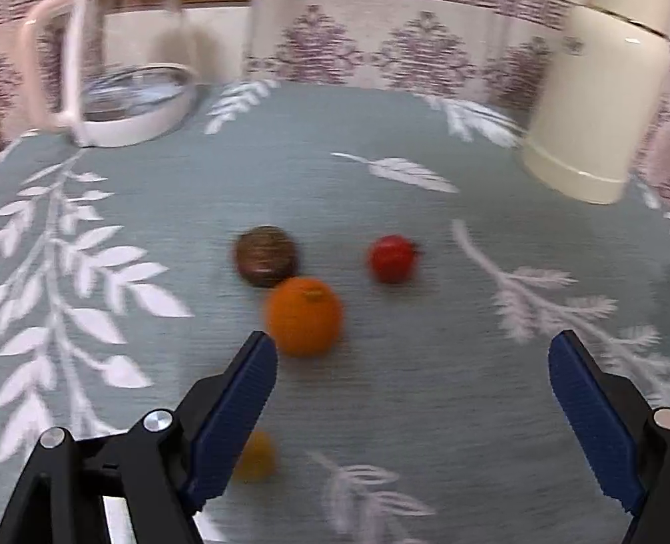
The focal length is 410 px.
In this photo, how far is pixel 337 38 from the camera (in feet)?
1.625

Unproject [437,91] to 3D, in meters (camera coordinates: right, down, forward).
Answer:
(0.140, -0.256, 0.528)

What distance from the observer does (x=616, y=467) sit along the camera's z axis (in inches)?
2.40

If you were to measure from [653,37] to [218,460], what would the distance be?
41.7 cm

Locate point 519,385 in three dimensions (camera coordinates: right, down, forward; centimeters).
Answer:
(9.4, 6.2, 19.4)

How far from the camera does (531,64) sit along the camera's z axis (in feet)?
1.665

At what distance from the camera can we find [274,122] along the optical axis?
0.397 metres

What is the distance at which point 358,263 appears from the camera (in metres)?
0.259

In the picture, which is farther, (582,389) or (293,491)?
(293,491)

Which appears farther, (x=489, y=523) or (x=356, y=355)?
(x=356, y=355)

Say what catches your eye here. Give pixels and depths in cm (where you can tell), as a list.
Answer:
- grey leaf-print tablecloth (414, 193): 31.8 cm
- glass kettle (114, 53)
- brown passion fruit (266, 254): 23.4 cm
- cream thermos (604, 80): 27.3 cm
- small yellow fruit (256, 456): 15.0 cm
- red tomato (392, 258): 23.8 cm

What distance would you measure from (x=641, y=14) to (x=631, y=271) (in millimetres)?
232

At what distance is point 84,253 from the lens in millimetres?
246

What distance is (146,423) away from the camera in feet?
0.252

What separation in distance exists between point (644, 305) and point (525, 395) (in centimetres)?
14.0

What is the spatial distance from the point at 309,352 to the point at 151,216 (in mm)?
166

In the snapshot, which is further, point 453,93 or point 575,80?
point 453,93

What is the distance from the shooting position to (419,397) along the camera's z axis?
192mm
